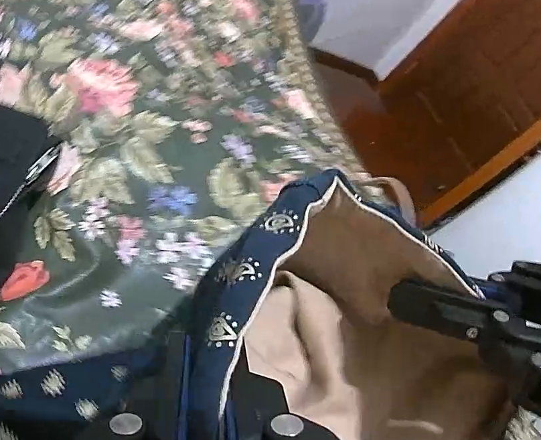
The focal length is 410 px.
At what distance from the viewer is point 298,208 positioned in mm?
129

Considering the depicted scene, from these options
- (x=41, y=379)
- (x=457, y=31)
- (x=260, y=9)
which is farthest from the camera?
(x=457, y=31)

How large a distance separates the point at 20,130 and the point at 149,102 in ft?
0.28

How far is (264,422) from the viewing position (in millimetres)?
76

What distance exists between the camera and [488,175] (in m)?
1.16

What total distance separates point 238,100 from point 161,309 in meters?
0.27

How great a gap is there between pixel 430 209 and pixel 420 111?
87.0 centimetres

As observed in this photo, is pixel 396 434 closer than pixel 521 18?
Yes

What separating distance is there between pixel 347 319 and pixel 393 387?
38 mm

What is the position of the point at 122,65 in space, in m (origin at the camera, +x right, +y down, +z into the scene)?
(-0.097, -0.106, 0.251)

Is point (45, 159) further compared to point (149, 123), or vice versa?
point (149, 123)

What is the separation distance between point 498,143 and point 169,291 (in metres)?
1.87

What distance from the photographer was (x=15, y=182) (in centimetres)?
17.2

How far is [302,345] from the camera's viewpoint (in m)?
0.17

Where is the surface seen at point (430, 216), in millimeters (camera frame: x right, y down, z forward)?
(546, -16, 1330)

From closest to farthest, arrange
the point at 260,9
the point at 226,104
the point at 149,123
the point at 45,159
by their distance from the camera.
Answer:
the point at 45,159
the point at 149,123
the point at 226,104
the point at 260,9

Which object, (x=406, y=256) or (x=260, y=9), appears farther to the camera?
(x=260, y=9)

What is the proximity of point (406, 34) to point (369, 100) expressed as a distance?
45.0 cm

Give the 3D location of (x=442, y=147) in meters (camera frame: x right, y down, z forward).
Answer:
(0.859, -0.363, 1.899)

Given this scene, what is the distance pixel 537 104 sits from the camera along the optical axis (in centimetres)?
149.7

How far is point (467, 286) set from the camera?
159mm

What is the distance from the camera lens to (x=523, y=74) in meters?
1.53

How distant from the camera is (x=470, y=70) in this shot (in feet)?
5.75
